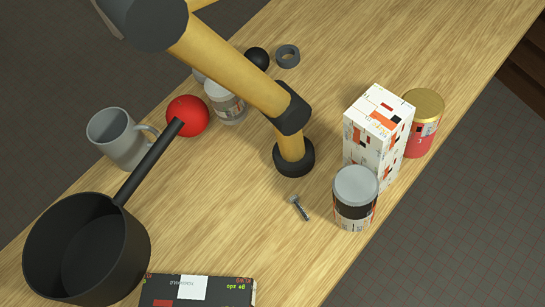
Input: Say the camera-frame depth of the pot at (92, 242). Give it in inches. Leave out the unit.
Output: 28.2
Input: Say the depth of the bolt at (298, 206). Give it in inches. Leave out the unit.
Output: 26.8
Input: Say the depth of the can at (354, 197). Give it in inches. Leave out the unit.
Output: 22.0
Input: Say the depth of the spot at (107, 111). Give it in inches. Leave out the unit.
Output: 28.8
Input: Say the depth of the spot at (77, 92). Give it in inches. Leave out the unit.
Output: 85.6
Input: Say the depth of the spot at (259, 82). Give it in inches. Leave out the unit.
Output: 19.1
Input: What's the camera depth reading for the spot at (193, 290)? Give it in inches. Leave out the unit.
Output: 24.1
